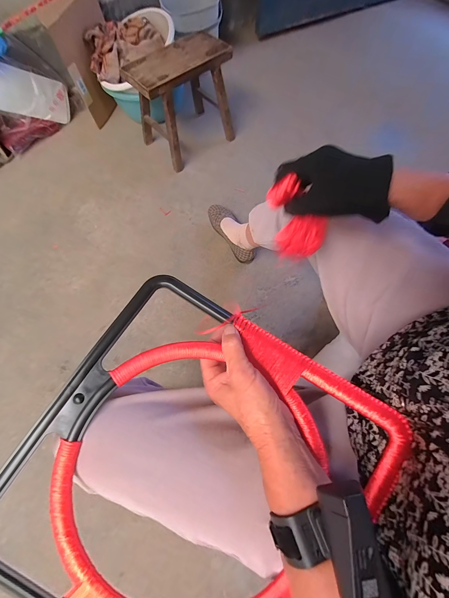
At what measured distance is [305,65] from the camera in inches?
54.93

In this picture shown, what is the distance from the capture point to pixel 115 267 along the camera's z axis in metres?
0.951

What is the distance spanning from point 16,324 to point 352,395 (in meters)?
1.024

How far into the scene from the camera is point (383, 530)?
0.244 meters

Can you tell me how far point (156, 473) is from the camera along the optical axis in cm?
25.8

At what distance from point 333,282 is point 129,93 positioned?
1.138 m

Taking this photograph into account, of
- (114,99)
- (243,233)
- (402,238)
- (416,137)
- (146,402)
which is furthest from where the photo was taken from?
(416,137)

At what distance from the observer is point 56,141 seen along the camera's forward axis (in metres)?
1.200

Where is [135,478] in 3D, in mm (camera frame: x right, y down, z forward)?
(-87, 174, 258)

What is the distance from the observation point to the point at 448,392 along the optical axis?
0.754 ft

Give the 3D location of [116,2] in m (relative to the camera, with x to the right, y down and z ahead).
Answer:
(-0.456, -1.258, 1.121)

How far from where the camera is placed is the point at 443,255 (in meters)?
0.370

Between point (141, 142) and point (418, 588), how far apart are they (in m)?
1.410

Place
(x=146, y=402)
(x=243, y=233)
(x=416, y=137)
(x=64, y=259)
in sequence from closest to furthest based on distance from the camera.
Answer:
(x=146, y=402) → (x=243, y=233) → (x=64, y=259) → (x=416, y=137)

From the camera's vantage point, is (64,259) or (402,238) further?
(64,259)

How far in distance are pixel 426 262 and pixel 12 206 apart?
4.490 ft

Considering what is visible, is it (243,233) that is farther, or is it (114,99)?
(114,99)

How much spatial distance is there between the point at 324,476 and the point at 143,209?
41.09 inches

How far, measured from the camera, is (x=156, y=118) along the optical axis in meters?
1.064

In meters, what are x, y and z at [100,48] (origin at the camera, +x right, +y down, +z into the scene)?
(-0.493, -0.996, 1.052)

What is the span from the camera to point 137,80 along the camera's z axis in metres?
0.856

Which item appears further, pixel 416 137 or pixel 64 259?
pixel 416 137

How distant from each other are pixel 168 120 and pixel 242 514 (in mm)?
1125
